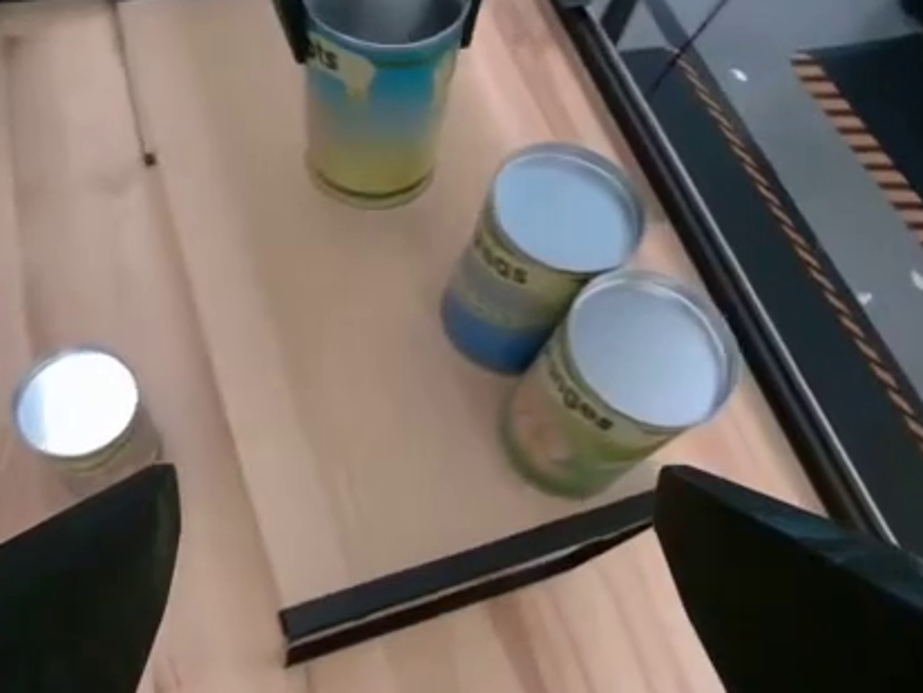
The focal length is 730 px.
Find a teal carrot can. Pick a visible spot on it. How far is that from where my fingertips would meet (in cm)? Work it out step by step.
Where the fingertips would meet: at (430, 491), depth ≈ 10.9 cm
Teal carrot can: at (389, 5), depth ≈ 28.9 cm
Forward = object depth − fingertip depth = 28.9 − 10.9 = 18.0 cm
Right of the fingertips ≈ 0.1 cm
Down from the fingertips ≈ -16.3 cm
Total distance = √(forward² + right² + down²) = √(18.0² + 0.1² + (-16.3)²) = 24.3 cm
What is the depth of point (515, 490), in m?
0.34
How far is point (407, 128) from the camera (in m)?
0.32
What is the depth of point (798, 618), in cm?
7.8
